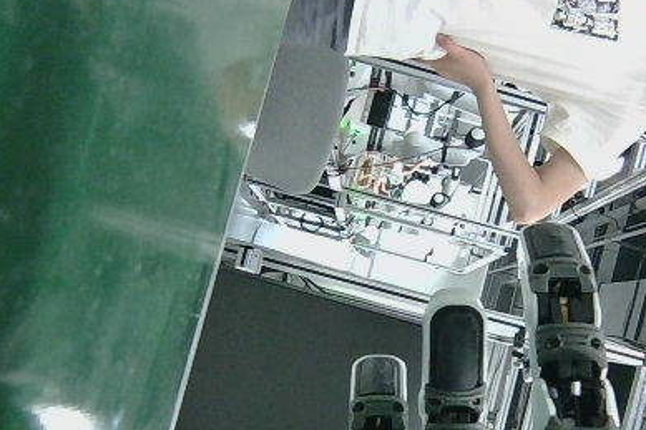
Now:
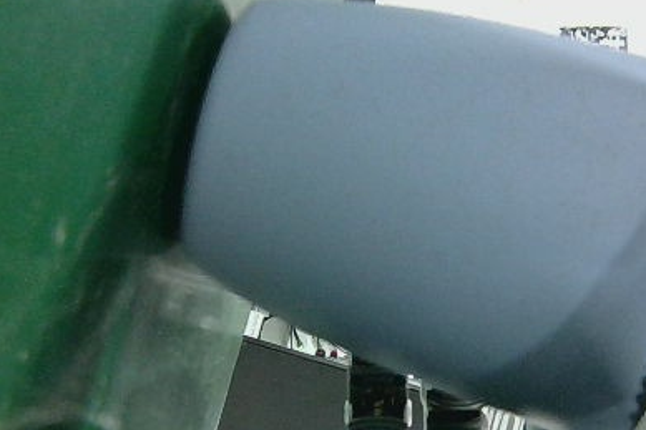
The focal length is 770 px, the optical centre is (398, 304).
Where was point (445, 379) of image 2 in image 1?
moved
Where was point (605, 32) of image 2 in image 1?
out of view
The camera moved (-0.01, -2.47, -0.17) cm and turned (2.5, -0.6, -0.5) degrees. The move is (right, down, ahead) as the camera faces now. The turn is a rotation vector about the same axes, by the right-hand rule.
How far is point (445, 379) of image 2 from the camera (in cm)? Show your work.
In image 1: it moved, so can't triangulate
Depth ≈ 13.1 cm
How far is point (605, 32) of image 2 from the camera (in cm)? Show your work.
In image 1: out of view, so can't triangulate
Depth ≈ 130.3 cm
